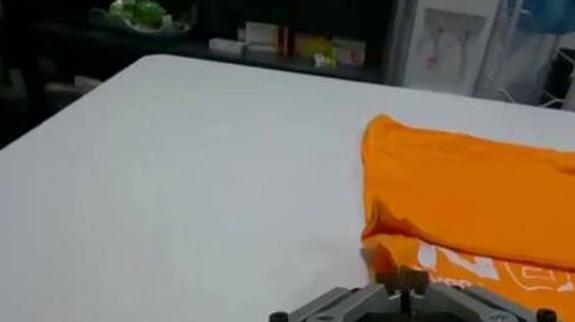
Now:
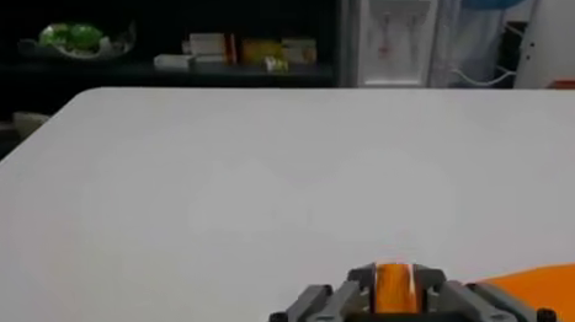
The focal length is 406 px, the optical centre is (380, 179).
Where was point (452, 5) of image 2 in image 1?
[507, 24]
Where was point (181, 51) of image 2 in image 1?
[236, 37]
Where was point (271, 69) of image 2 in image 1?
[319, 65]
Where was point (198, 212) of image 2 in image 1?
[238, 181]
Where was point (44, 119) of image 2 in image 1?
[101, 86]
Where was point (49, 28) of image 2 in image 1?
[119, 1]
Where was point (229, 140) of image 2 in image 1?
[276, 119]
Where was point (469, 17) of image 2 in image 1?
[523, 39]
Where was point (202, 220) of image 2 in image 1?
[241, 190]
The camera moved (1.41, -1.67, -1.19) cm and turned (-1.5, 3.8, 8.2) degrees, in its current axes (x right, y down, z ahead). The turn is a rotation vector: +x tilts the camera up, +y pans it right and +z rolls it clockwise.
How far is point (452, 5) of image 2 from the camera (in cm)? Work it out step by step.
In image 1: (507, 24)
Lens distortion: small
Corrected for the turn = (507, 24) rotated by (1.5, -3.8, -8.2) degrees = (455, 0)
Parallax in y = 0 - 5 = -5 px, too small to triangulate
Estimated depth ≈ 165.1 cm
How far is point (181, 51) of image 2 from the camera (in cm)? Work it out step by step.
In image 1: (236, 37)
Lens distortion: small
Corrected for the turn = (236, 37) rotated by (1.5, -3.8, -8.2) degrees = (183, 46)
Parallax in y = 46 - 51 = -5 px, too small to triangulate
Estimated depth ≈ 175.1 cm
